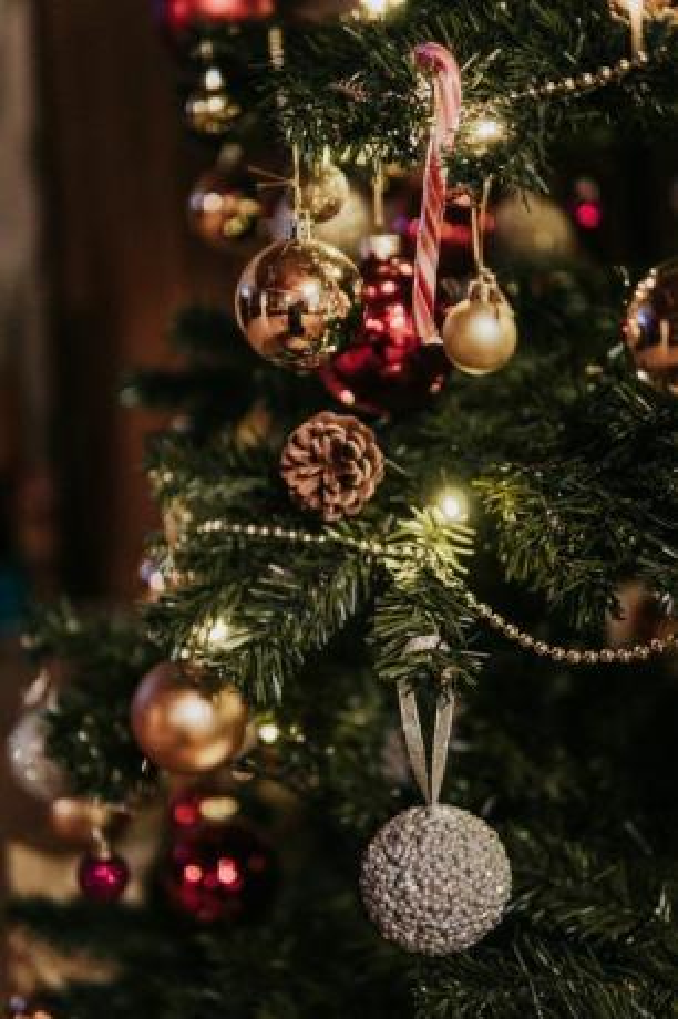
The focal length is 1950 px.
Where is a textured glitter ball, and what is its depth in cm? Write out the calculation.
Pixel: (435, 880)
Endpoints: (371, 918), (499, 840)
Size in pixels = √((499 - 371)² + (918 - 840)²) = 150 px
Actual size ≈ 6.8 cm
Distance from the camera = focal length · actual size / size in pixels = 1950 · 6.8 / 150 = 88.4 cm
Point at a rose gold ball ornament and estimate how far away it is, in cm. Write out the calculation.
Pixel: (298, 300)
Endpoints: (278, 364), (306, 222)
Size in pixels = √((306 - 278)² + (364 - 222)²) = 145 px
Actual size ≈ 6.7 cm
Distance from the camera = focal length · actual size / size in pixels = 1950 · 6.7 / 145 = 90.1 cm
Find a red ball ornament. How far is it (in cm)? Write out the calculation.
Pixel: (386, 342)
Endpoints: (384, 415), (388, 235)
Size in pixels = √((388 - 384)² + (415 - 235)²) = 180 px
Actual size ≈ 9.1 cm
Distance from the camera = focal length · actual size / size in pixels = 1950 · 9.1 / 180 = 98.6 cm
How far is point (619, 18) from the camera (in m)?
0.896
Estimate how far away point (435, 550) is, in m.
0.927
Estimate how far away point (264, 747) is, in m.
1.043
